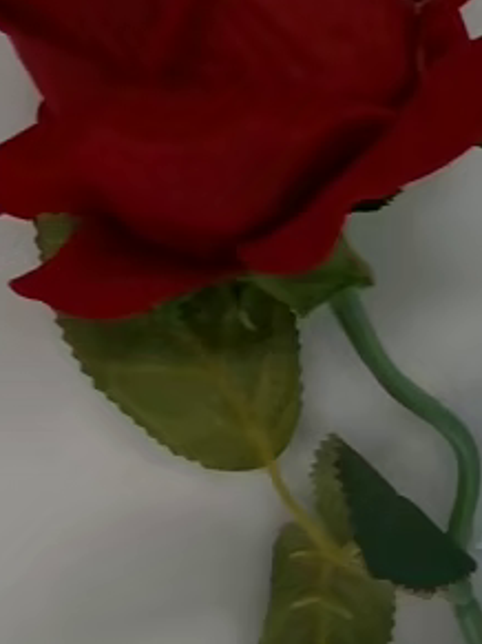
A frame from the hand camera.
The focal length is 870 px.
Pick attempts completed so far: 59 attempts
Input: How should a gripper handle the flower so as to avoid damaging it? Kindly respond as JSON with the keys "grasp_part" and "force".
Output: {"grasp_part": "stem", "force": "gentle"}
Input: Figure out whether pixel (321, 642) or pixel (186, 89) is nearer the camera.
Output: pixel (186, 89)
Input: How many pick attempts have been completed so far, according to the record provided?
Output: A total of 59 attempts have been completed so far.
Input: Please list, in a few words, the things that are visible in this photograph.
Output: A flower, its stem and some leaves
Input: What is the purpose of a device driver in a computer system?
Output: A device driver enables the operating system to communicate with and control a particular piece of hardware.
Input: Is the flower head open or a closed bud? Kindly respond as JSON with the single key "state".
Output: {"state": "open"}
